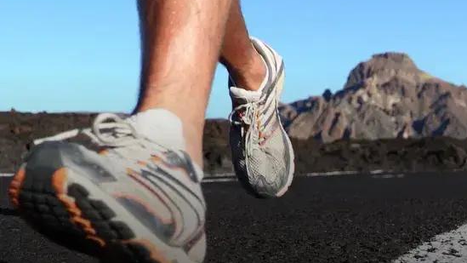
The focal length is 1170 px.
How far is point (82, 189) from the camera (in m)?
1.332
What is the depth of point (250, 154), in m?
2.039
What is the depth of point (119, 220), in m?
1.350
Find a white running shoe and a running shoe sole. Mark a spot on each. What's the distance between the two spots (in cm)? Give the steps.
White running shoe: at (122, 196), depth ≈ 137.4 cm
Running shoe sole: at (99, 225), depth ≈ 135.1 cm
Difference across the image ≈ 4.0 cm
Depth difference = 137.4 - 135.1 = 2.3 cm
Distance = √(difference across the image² + depth difference²) = √(4.0² + 2.3²) = 4.6 cm
